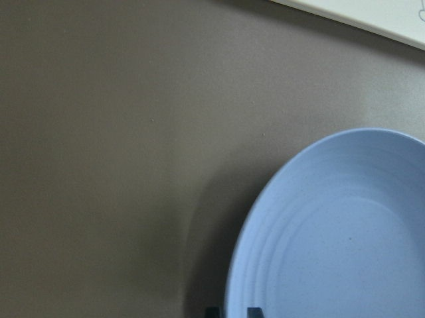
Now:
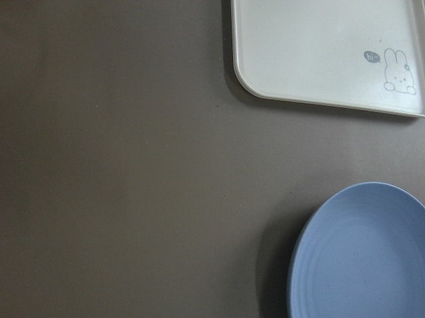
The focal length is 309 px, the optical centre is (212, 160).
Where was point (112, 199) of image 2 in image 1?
out of view
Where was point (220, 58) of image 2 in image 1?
out of view
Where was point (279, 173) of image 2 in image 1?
[244, 103]
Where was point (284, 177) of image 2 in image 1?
[252, 110]
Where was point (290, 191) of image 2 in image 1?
[259, 133]
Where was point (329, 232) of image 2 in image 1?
[312, 199]
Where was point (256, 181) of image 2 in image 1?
[206, 110]
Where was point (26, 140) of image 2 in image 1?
out of view
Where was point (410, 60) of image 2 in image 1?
out of view
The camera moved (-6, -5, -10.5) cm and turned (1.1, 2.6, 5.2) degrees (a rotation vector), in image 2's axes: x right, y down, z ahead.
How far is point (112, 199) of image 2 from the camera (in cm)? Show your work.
In image 1: out of view, so can't triangulate
Depth ≈ 25.8 cm
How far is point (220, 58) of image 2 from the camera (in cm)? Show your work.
In image 1: out of view, so can't triangulate
Depth ≈ 32.1 cm
